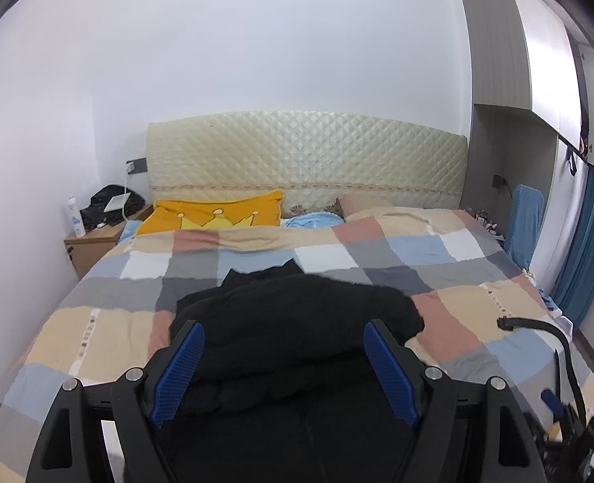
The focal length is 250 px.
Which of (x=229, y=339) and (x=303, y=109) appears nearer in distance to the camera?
(x=229, y=339)

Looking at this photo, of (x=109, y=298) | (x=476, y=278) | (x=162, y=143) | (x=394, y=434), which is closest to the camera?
(x=394, y=434)

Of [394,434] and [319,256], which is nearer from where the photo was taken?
[394,434]

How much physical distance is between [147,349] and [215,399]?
26.5 cm

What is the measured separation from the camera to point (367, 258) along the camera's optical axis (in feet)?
2.74

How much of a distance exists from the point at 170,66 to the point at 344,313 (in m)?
1.42

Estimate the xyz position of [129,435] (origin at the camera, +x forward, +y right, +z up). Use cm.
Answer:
(3.9, -4.4, -5.2)

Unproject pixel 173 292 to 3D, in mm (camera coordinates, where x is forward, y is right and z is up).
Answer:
(638, -354, -144)

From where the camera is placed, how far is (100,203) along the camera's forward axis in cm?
110.7

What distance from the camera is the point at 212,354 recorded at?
0.33 meters

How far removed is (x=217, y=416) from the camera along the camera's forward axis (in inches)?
12.00

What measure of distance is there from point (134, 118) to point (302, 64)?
3.150ft

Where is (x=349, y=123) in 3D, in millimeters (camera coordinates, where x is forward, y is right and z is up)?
(1086, 257, 569)

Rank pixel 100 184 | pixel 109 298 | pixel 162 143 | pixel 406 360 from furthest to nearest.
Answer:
pixel 100 184 > pixel 162 143 > pixel 109 298 > pixel 406 360

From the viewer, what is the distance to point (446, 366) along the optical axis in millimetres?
424

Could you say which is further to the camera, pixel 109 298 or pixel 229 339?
pixel 109 298

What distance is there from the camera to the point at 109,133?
107.3cm

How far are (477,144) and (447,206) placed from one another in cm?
46.3

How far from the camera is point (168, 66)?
3.142 feet

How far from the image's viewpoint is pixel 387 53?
99.9cm

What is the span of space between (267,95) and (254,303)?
1.09 meters

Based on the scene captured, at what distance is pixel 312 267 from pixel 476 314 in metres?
0.55

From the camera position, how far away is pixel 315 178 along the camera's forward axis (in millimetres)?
1179
